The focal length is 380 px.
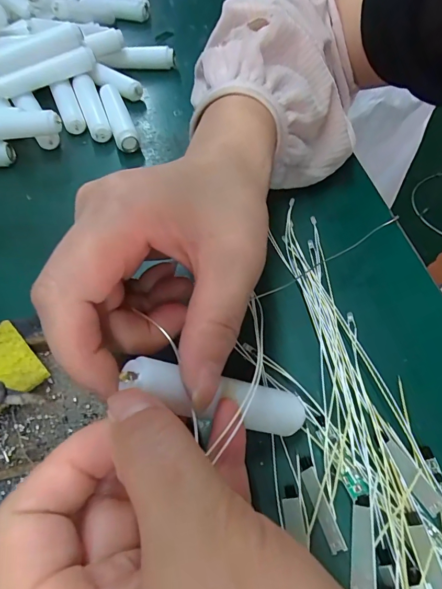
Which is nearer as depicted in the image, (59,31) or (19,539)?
(19,539)

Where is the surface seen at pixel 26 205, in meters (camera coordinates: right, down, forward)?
(-0.147, -0.068, 0.285)

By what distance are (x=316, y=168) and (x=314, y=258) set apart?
66 millimetres

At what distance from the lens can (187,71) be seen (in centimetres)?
37.3

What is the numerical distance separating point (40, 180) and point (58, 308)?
220 mm

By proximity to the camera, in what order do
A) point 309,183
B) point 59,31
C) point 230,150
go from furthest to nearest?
point 59,31
point 309,183
point 230,150

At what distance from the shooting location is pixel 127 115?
1.022 ft

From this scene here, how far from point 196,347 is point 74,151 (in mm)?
257

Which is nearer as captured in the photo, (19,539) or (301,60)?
(19,539)

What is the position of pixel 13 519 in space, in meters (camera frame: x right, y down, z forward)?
(-0.054, 0.059, 0.100)

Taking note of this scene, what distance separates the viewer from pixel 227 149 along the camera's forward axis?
0.18 metres

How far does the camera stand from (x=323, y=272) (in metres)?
0.23

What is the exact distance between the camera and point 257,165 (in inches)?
7.24

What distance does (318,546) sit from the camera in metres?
0.16

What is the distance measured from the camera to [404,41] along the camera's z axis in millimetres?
238

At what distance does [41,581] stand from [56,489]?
22 millimetres

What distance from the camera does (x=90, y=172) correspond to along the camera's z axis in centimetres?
30.0

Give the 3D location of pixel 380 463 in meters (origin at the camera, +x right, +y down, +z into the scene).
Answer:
(0.071, 0.076, 0.171)

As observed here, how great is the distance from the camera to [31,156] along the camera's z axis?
0.31 m

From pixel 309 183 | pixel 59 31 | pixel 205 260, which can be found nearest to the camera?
pixel 205 260

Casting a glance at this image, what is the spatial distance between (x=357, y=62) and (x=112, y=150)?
0.20m

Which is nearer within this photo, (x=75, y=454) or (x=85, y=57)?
(x=75, y=454)

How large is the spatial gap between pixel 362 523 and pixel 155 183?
16.0 cm
